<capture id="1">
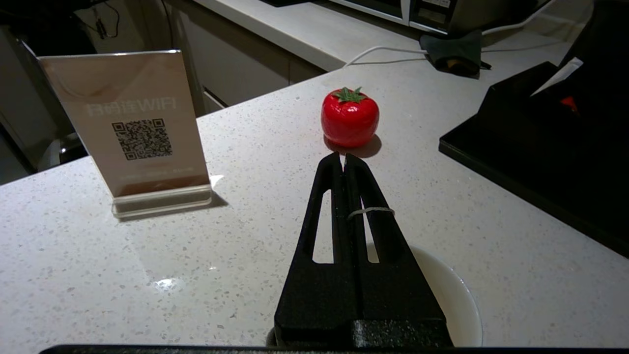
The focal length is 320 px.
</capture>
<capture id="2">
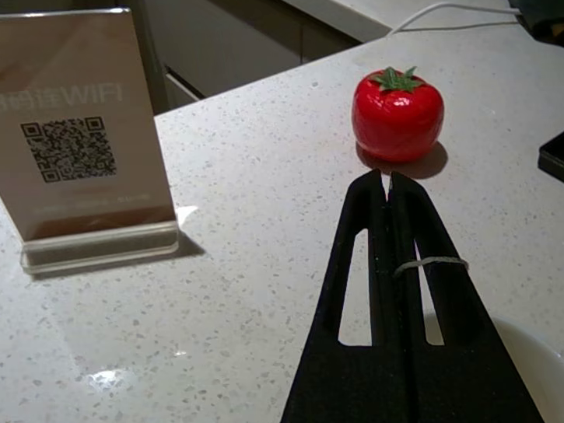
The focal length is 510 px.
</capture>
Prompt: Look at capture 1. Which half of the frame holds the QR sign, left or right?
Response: Left.

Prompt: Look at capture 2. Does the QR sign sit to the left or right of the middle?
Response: Left.

